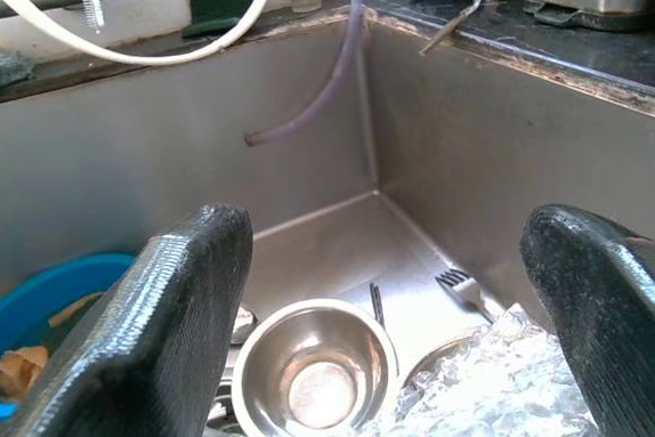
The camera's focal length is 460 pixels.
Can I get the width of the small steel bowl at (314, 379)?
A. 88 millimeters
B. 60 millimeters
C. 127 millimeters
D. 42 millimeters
C.
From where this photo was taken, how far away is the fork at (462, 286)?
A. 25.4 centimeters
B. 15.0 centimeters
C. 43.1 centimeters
C.
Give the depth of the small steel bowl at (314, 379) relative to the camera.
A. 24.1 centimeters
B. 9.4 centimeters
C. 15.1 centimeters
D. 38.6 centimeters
D.
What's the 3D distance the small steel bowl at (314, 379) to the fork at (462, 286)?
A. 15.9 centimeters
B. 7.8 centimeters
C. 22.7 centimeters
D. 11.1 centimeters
A.
